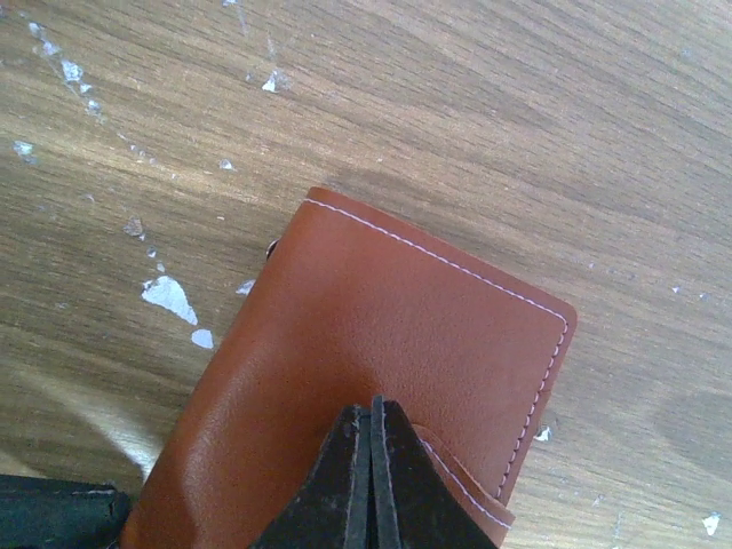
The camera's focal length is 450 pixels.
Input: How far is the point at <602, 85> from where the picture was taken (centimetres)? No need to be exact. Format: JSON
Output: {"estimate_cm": 12}
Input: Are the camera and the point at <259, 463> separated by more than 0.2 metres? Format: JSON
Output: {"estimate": false}
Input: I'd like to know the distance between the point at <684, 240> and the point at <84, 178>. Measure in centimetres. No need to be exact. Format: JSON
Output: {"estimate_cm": 16}
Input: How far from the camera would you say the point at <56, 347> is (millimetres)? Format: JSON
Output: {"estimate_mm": 97}
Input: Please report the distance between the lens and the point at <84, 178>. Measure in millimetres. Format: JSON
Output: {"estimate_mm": 97}
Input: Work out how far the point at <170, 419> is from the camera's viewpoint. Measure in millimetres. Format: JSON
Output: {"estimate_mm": 102}
